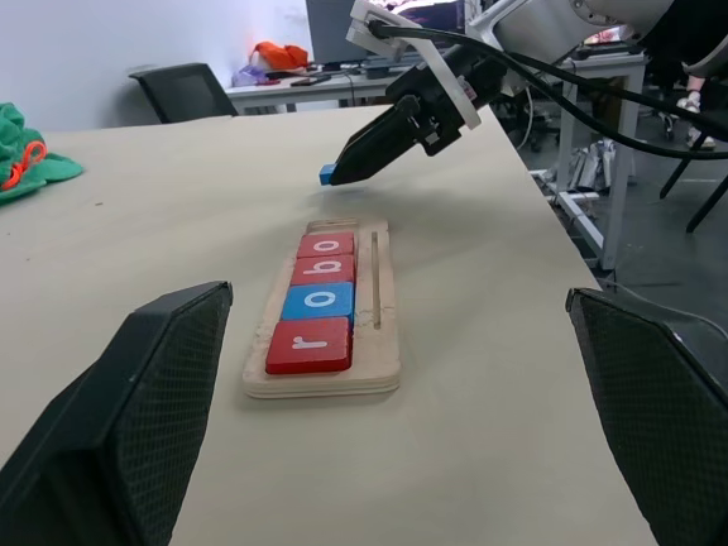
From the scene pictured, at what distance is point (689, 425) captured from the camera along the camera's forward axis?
0.212ft

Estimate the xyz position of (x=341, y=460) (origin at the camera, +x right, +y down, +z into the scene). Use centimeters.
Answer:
(-0.7, 6.0, 15.8)

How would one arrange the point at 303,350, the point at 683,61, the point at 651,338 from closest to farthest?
the point at 651,338 → the point at 303,350 → the point at 683,61

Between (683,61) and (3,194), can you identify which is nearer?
(683,61)

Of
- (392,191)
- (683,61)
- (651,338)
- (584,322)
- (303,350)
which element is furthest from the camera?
(392,191)

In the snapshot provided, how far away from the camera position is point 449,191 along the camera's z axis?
14.40 inches

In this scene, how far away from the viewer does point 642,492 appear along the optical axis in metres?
0.076

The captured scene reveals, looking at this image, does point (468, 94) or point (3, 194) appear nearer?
point (468, 94)

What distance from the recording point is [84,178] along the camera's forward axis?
52.4 cm

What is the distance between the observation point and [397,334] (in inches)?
8.08

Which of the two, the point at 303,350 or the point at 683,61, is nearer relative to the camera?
the point at 303,350

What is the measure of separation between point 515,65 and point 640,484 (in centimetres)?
27.3

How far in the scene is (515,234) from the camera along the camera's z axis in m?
0.298

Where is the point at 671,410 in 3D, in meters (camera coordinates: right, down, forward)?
(0.043, 0.019, 0.068)

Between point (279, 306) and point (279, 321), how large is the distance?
2.1cm

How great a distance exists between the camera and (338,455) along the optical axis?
16.0 centimetres

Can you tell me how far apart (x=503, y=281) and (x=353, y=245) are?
0.085 meters

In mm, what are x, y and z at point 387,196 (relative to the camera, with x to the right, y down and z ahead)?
(17, -57, 369)

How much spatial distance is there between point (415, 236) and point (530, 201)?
8.7cm

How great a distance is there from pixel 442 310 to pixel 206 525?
13.8cm

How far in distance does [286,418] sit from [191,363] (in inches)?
4.21

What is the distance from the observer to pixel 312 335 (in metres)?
0.202

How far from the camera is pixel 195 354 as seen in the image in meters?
0.081
